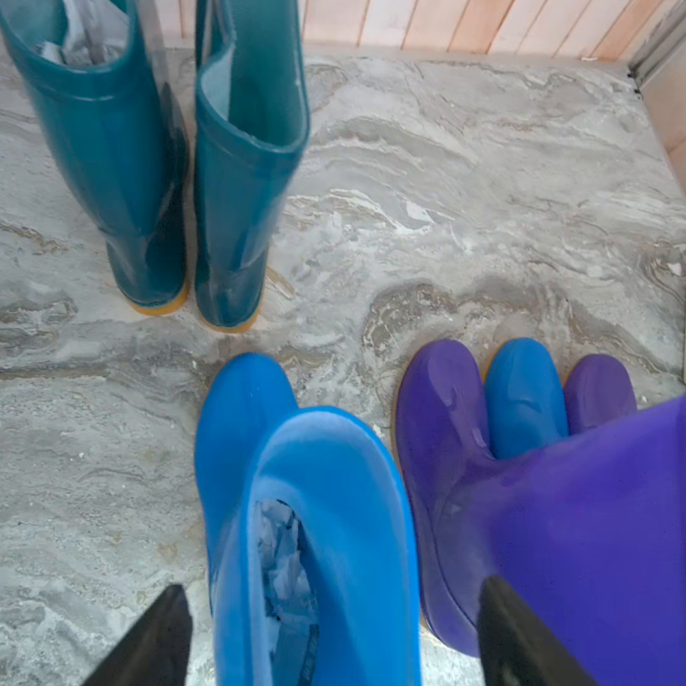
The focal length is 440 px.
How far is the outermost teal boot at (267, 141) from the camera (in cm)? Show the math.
True size ≈ 4.3 cm
Edge pixels: (196, 141), (306, 141)
Size in pixels = 306 - 196 = 110 px
Depth = focal length · true size / size in pixels = 440 · 4.3 / 110 = 17.2 cm
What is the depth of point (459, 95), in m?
0.562
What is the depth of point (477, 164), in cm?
53.6
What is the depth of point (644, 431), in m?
0.186
